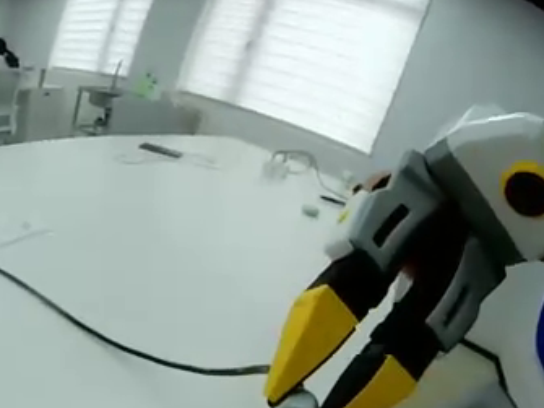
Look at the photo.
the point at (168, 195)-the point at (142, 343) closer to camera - the point at (142, 343)
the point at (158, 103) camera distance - 68.5 inches
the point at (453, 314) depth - 5.6 inches
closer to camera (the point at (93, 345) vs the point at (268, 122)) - the point at (93, 345)
